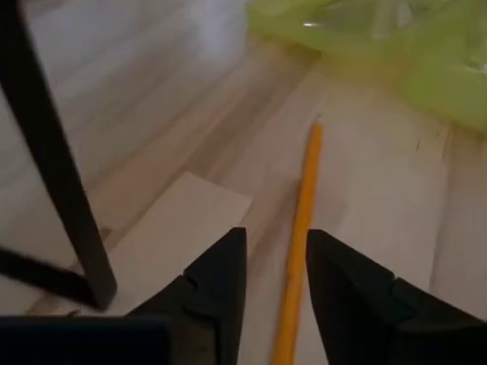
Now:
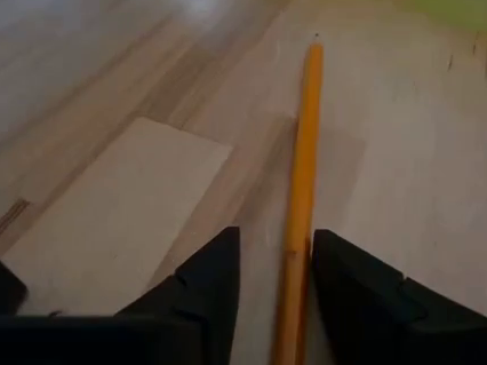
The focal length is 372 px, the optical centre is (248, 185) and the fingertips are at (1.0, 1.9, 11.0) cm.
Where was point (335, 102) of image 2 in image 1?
[329, 169]
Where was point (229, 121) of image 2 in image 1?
[250, 179]
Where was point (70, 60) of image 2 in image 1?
[135, 121]
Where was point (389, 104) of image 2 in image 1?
[368, 174]
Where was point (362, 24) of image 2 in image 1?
[355, 107]
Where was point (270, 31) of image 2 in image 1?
[283, 108]
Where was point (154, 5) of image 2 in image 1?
[196, 80]
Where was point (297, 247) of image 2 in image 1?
[295, 273]
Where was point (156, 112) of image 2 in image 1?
[198, 168]
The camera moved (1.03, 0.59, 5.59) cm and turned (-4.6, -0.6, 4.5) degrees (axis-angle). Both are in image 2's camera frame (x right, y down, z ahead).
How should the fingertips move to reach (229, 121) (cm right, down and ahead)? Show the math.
Same point in image 1: (250, 179)
Lens distortion: small
Without the rotation = (250, 179) rotated by (4.6, 0.6, -4.5) degrees = (252, 149)
Disparity in y = 149 − 121 = 28 px
Pixels from centre = 149 − 185 = -36 px
Depth = (focal length × move down − pixels from centre × move ahead) ÷ disparity = (372 × 0.59 − (-36) × 5.59) ÷ 28 = (219.48 − (-201.24)) ÷ 28 = 420.72 ÷ 28 = 15.0 cm
Right of the camera = (x − centre x) × depth ÷ focal length = (229 − 248) × 15.0 ÷ 372 = -0.8 cm
Down from the camera = (y − centre y) × depth ÷ focal length = (121 − 185) × 15.0 ÷ 372 = -2.6 cm
Offset = (right, down, depth) − fingertips = (-0.8, -2.6, 15.0) − (1.0, 1.9, 11.0) = (-1.8, -4.5, 4.0) cm
If I closed now, would that point be between the fingertips? no
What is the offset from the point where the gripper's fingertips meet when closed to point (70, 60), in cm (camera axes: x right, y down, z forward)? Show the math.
Same point in image 1: (135, 121)
Lens distortion: small
Without the rotation = (135, 121) rotated by (4.6, 0.6, -4.5) degrees = (132, 99)
Disparity in x = 132 − 70 = 62 px
Pixels from centre = 132 − 248 = -116 px
Depth = (focal length × move right − pixels from centre × move ahead) ÷ disparity = (372 × 1.03 − (-116) × 5.59) ÷ 62 = (383.16 − (-648.44)) ÷ 62 = 1031.6 ÷ 62 = 16.6 cm
Right of the camera = (x − centre x) × depth ÷ focal length = (70 − 248) × 16.6 ÷ 372 = -7.9 cm
Down from the camera = (y − centre y) × depth ÷ focal length = (60 − 185) × 16.6 ÷ 372 = -5.6 cm
Offset = (right, down, depth) − fingertips = (-7.9, -5.6, 16.6) − (1.0, 1.9, 11.0) = (-8.9, -7.5, 5.6) cm
If I closed now, would that point be between the fingertips? no
